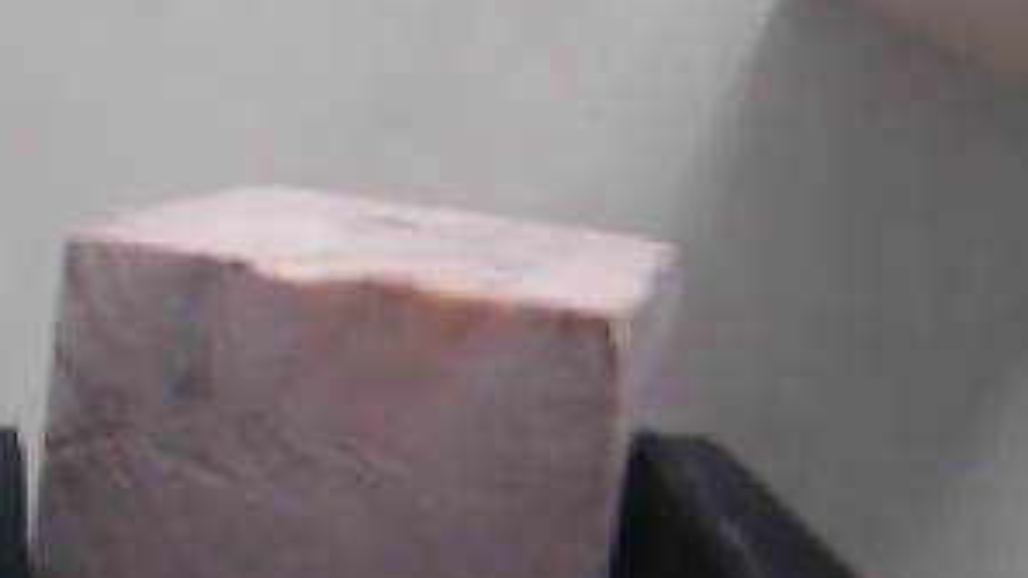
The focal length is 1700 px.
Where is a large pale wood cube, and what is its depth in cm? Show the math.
Position in the image: (340, 417)
Edges: (43, 479), (606, 573)
Span in the image = sqrt((606 - 43)^2 + (573 - 479)^2) = 571 px
Actual span ≈ 3.8 cm
Depth = focal length * actual span / span in the image = 1700 * 3.8 / 571 = 11.3 cm
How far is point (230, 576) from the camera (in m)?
0.11
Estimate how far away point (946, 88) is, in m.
0.34
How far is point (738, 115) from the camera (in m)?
0.35
